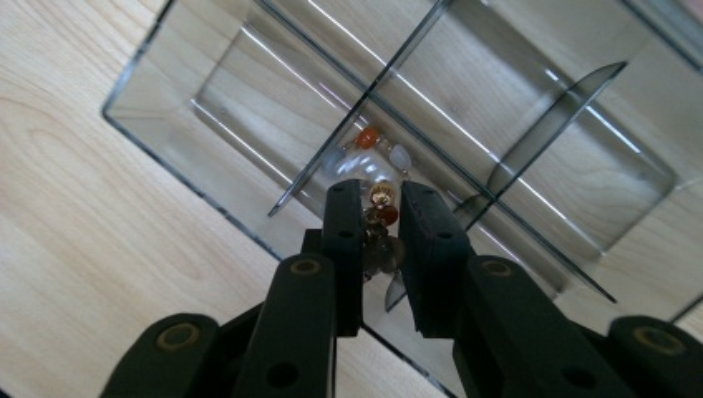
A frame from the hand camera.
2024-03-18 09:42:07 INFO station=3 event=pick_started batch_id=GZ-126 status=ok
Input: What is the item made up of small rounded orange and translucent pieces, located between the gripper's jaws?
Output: A piece of beaded jewellery
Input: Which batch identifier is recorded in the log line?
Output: GZ-126
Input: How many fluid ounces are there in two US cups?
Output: 16 US fluid ounces
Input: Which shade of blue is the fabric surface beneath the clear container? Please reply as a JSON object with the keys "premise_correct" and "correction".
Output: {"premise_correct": false, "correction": "The surface is not blue fabric; it is light-coloured with a wood grain."}
Input: Let me check the distance from the spot at pixel (x=461, y=161) to the thin divider wall at (x=339, y=133). Reply in plain English.
Output: Straight line: 0.052 m.
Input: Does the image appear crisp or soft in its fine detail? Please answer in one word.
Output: Soft
